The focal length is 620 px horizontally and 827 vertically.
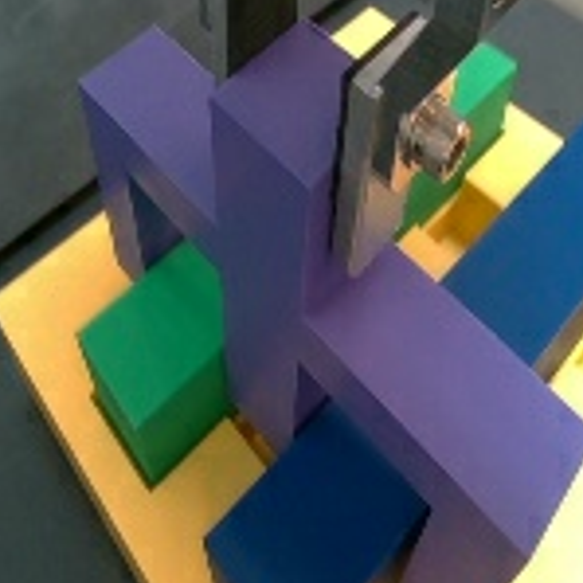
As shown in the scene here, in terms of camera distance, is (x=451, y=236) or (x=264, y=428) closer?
(x=264, y=428)

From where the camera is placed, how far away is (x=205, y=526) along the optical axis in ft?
0.649

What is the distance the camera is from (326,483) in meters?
0.172

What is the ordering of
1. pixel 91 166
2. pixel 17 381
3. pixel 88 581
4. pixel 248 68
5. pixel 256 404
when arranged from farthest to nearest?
pixel 91 166
pixel 17 381
pixel 88 581
pixel 256 404
pixel 248 68

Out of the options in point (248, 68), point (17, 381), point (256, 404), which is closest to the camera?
point (248, 68)

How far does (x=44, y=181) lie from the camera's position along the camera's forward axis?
333 millimetres

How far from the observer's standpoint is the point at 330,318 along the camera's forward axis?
15.0 cm

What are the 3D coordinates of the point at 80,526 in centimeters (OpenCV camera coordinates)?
(-8.9, 7.4, 25.2)

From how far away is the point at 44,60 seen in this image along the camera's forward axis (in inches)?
13.12

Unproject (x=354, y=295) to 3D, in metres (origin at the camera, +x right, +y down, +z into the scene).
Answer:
(0.015, 0.001, 0.154)

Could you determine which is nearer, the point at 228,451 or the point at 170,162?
the point at 170,162

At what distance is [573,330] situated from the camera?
0.215m

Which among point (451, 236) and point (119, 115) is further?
point (451, 236)

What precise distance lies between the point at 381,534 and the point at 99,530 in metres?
0.138

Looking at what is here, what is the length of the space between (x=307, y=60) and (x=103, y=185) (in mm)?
102

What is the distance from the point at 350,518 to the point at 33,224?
0.249m

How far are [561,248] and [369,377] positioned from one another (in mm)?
109

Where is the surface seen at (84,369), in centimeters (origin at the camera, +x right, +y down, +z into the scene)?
(-7.9, 2.2, 22.8)

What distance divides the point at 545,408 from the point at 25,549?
0.683ft

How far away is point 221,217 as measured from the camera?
0.512ft

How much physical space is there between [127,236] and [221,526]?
93 millimetres

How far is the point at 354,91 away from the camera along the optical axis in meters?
0.114

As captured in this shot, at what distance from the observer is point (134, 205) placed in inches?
8.03
